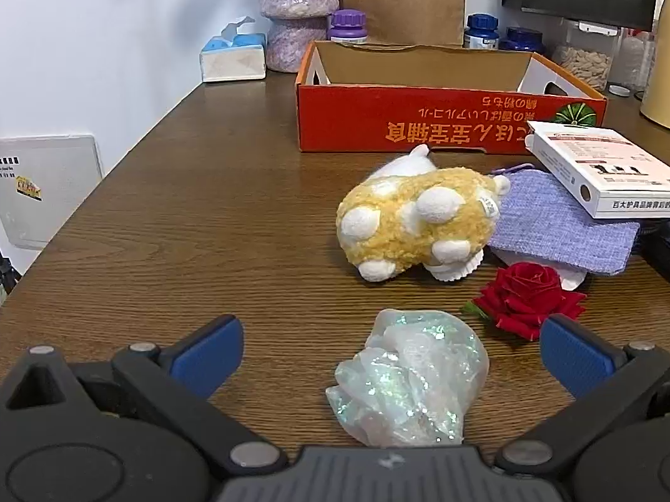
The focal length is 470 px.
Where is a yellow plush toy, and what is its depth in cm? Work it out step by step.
Pixel: (411, 213)
Opposite edges: (347, 194), (483, 246)
Apparent span = sqrt((483 - 347)**2 + (246 - 194)**2) = 146 px
Actual span ~ 8.5 cm
Distance from the camera = focal length * actual span / apparent span = 470 * 8.5 / 146 = 27.4 cm
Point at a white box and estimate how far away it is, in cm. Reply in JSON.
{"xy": [609, 174], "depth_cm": 29.4}
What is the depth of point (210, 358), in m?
0.114
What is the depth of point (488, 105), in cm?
44.4
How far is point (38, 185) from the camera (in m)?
0.908
